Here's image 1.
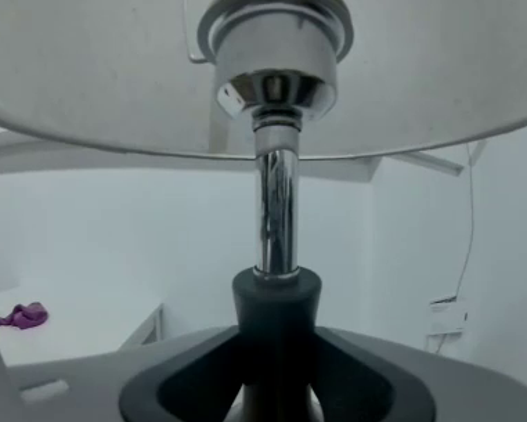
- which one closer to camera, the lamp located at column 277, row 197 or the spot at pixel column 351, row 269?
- The lamp located at column 277, row 197
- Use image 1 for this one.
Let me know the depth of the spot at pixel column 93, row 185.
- 75.5 cm
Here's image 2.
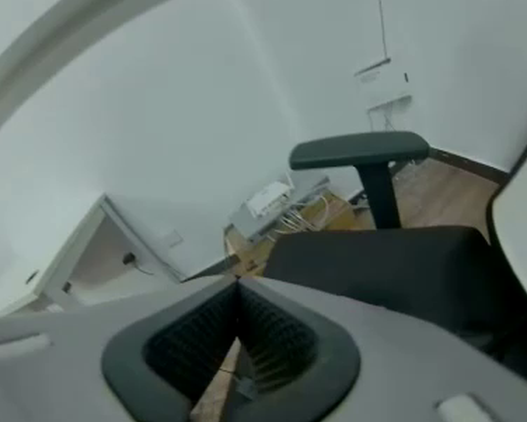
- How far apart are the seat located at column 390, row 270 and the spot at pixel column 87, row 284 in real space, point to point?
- 145.2 cm
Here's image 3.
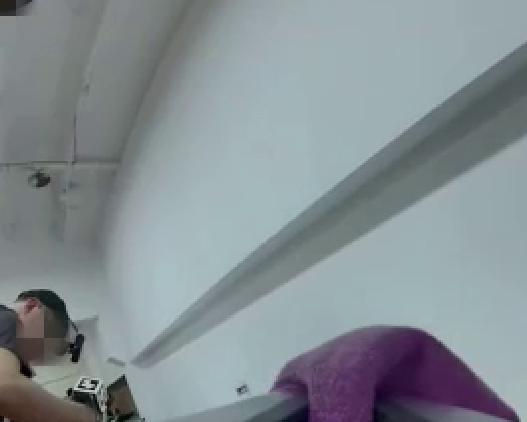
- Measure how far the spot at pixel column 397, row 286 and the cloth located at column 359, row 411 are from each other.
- 96.2 cm
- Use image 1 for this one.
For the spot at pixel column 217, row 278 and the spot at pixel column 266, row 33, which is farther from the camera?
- The spot at pixel column 217, row 278
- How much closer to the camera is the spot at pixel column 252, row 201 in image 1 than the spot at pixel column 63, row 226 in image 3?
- 250.4 cm
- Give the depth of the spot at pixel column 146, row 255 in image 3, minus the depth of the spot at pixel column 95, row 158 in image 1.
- 157.9 cm
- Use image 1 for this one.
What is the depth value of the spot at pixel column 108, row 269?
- 73.0 cm
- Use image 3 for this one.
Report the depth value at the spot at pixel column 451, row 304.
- 77.7 cm
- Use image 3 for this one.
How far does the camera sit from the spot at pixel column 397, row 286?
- 92.9 cm
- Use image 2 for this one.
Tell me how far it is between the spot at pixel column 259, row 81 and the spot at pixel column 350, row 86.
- 43.0 cm
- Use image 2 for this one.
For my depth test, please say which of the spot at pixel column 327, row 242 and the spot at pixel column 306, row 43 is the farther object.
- The spot at pixel column 306, row 43
